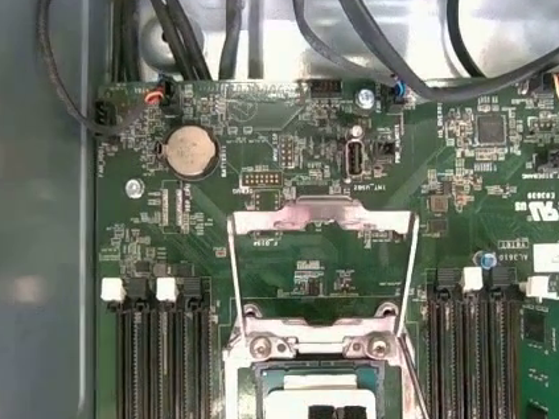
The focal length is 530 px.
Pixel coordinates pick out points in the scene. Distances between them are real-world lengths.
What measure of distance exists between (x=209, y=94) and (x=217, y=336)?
0.098 meters

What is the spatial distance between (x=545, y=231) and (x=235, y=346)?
5.24 inches

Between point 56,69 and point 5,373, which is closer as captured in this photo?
point 5,373

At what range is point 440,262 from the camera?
0.683 feet

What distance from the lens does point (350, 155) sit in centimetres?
20.3

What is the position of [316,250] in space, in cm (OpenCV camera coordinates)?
(1.5, 1.7, 21.1)

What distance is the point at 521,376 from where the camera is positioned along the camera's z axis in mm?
194

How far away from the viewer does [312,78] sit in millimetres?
217

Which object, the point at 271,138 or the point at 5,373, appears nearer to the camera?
the point at 5,373

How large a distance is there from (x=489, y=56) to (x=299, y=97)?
0.288 feet

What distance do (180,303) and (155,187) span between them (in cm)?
4.8

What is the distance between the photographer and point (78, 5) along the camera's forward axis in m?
0.209

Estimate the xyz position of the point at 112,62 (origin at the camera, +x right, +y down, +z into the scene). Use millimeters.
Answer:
(-72, -64, 234)

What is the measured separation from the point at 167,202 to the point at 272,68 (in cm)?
7.5

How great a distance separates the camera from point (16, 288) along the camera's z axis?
6.41 inches

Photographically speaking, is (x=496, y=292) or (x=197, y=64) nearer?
(x=496, y=292)

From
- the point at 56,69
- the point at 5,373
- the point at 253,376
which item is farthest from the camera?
the point at 253,376

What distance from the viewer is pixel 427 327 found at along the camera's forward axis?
0.205m

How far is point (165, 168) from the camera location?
0.217 metres

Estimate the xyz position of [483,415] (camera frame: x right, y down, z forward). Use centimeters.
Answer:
(8.0, 8.1, 20.0)

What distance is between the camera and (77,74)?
20.8cm

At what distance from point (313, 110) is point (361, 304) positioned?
8.1cm

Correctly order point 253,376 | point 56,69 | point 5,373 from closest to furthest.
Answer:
point 5,373
point 56,69
point 253,376
